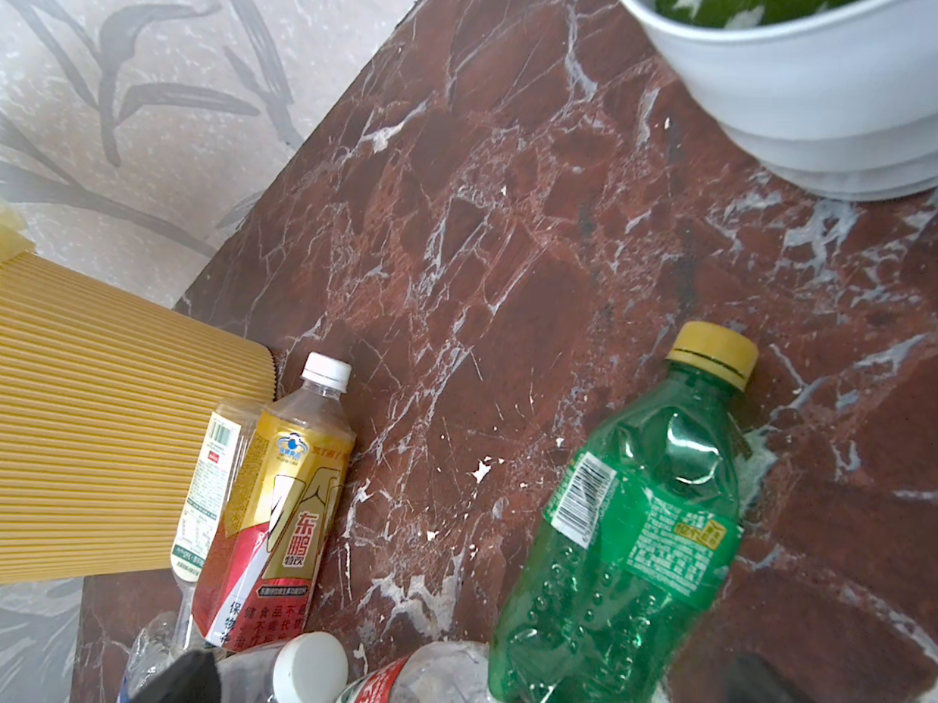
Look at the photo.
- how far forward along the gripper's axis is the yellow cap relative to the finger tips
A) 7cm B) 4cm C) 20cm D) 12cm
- D
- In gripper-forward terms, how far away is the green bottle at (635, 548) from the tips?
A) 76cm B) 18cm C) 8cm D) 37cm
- C
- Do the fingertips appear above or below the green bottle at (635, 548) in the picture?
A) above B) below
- B
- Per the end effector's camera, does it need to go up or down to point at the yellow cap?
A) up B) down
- A
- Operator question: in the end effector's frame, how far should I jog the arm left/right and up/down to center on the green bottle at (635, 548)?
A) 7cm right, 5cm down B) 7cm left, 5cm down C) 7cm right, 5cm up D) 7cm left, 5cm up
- A
